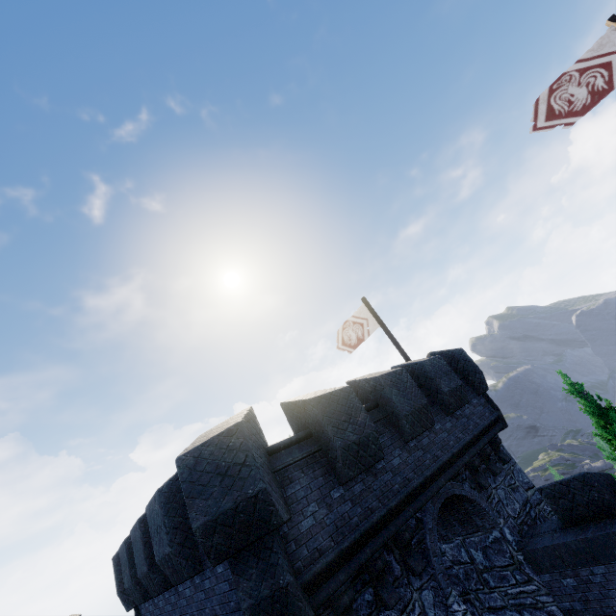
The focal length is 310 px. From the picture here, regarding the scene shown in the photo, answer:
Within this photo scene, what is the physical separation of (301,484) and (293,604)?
67.6 inches

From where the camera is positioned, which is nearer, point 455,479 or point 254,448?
point 254,448

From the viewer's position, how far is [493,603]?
866cm

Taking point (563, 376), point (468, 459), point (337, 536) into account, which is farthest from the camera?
point (563, 376)

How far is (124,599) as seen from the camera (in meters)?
10.9

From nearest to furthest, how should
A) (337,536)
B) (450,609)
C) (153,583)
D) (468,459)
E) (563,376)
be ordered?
(337,536)
(450,609)
(153,583)
(468,459)
(563,376)

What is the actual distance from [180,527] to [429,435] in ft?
22.0

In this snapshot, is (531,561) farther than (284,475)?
Yes

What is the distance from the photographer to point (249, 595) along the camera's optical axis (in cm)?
480

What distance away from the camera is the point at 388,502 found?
6734 mm

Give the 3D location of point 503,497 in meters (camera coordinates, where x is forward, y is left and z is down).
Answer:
(9.40, -5.98, 5.77)

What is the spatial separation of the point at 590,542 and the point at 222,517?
330 inches

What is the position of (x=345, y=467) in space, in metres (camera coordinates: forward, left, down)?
(6.36, -0.76, 3.29)

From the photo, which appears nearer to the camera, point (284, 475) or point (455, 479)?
point (284, 475)

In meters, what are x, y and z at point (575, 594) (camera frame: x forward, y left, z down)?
(7.34, -6.36, 6.82)

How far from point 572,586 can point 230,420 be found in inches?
358

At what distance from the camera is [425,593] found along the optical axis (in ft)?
20.8

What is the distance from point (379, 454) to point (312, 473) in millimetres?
1741

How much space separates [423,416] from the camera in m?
8.65

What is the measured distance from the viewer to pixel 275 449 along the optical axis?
6289mm

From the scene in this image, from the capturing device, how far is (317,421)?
269 inches

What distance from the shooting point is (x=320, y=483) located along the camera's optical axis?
247 inches

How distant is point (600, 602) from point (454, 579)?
17.4 feet
